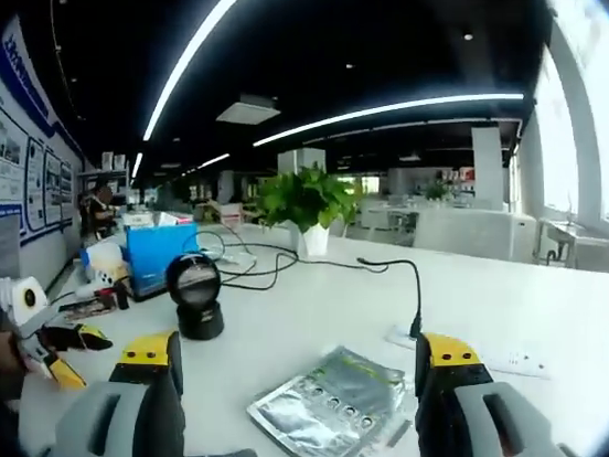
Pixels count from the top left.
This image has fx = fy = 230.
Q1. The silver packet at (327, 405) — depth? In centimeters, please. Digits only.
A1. 18.9

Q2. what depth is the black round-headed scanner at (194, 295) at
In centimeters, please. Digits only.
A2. 31.9

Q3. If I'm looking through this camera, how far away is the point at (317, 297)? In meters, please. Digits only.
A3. 0.491

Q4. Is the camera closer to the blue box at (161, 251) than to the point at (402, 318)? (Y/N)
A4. N

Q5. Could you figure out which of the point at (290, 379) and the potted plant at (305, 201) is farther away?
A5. potted plant at (305, 201)

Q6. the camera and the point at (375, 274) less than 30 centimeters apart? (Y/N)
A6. N

